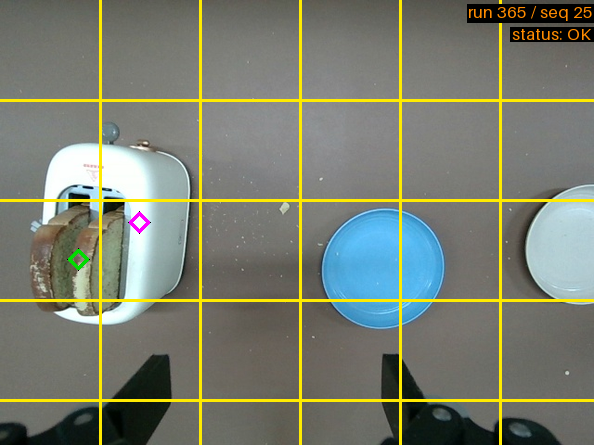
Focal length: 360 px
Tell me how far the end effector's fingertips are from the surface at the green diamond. 28.8 centimeters
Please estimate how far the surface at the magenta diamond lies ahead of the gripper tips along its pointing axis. 26.7 centimeters
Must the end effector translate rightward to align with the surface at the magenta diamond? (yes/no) no
